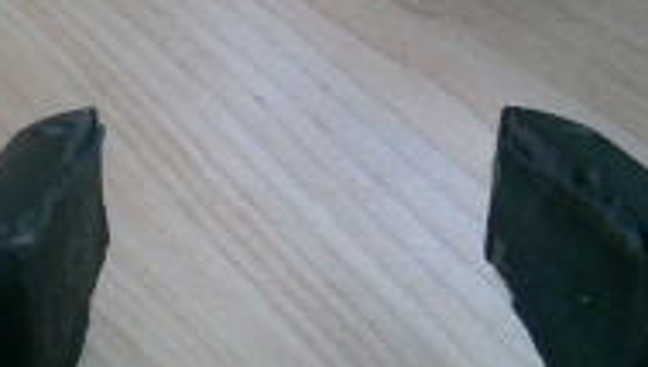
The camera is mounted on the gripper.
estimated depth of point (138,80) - 8.2 in
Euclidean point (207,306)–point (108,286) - 1.1 in
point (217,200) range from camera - 7.4 in
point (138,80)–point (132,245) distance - 2.0 in
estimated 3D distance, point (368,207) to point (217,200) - 1.5 in
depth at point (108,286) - 7.2 in
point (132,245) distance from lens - 7.4 in
